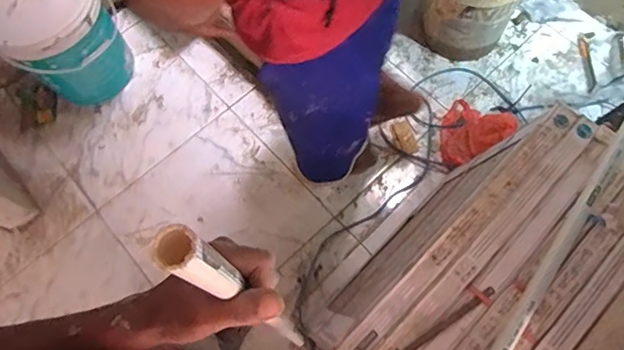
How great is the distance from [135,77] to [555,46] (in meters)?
1.448

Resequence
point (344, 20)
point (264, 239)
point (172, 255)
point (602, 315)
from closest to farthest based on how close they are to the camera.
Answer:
point (172, 255), point (344, 20), point (602, 315), point (264, 239)

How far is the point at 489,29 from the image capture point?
57.96 inches

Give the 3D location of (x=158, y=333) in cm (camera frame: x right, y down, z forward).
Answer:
(-11.2, 11.5, 38.5)

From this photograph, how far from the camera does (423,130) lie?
1579mm

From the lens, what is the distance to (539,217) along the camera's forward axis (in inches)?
33.35

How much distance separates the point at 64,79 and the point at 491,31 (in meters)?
1.290

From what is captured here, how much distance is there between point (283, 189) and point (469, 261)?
808 mm

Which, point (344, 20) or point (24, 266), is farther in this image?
point (24, 266)

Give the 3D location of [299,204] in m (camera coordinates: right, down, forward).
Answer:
(-0.037, 0.086, 1.531)

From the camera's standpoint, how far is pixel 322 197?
1526 millimetres

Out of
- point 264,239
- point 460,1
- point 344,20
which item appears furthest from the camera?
point 264,239

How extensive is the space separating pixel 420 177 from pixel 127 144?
0.928 metres

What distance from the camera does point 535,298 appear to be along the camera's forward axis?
2.523 ft

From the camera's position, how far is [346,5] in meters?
0.616

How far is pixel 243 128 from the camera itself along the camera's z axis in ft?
5.318

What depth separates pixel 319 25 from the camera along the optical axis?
63.0cm

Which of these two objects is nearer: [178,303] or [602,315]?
[178,303]

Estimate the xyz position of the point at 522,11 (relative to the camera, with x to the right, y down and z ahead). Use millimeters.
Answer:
(734, -573, 1679)

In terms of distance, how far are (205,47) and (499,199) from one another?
122.5cm

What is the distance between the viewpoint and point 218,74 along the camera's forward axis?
170.4 centimetres

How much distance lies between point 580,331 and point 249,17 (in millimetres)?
666

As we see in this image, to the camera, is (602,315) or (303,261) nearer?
(602,315)
